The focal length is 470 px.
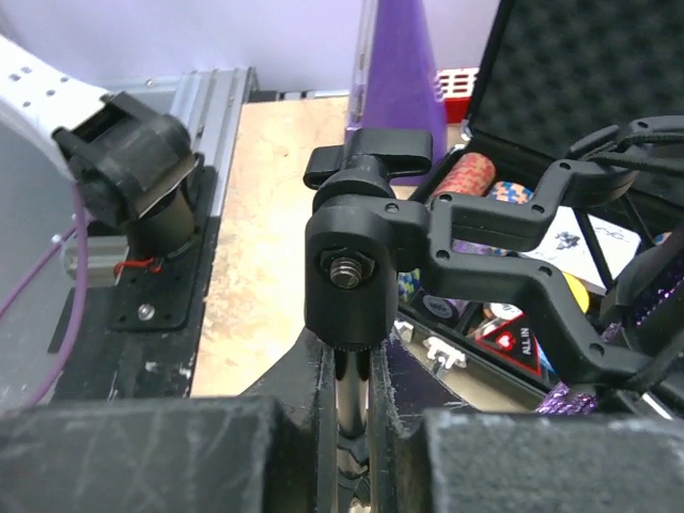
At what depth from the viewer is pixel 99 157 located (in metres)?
0.335

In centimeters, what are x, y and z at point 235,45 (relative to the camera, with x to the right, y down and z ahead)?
(-13.8, -27.4, 60.9)

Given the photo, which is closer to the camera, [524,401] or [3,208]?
[524,401]

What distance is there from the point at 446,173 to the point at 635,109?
169 mm

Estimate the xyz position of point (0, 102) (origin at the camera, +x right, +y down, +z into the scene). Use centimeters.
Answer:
(-25.6, -11.6, 35.4)

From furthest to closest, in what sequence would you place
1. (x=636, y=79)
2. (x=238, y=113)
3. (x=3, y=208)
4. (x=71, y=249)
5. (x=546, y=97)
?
(x=238, y=113)
(x=3, y=208)
(x=71, y=249)
(x=546, y=97)
(x=636, y=79)

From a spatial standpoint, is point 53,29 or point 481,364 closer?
point 481,364

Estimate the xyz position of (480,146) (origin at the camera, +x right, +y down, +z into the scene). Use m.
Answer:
(0.139, -0.110, 0.462)

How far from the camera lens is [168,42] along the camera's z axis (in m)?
0.607

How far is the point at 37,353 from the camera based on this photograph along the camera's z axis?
0.400 meters

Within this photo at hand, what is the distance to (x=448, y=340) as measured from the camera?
345mm

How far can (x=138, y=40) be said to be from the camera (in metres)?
0.605

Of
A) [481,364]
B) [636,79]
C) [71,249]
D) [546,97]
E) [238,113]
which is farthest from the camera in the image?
[238,113]

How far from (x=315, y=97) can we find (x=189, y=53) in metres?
0.174

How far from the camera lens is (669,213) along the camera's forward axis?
39.3cm

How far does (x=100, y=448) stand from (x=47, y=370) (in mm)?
425

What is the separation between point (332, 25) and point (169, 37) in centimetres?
21.0

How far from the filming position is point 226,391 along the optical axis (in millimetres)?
374

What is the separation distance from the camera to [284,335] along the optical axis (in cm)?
40.0

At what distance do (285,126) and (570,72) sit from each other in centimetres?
31.6

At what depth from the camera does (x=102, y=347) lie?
15.72 inches

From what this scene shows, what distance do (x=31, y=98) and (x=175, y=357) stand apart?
0.225 meters

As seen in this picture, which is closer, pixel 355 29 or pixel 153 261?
pixel 153 261
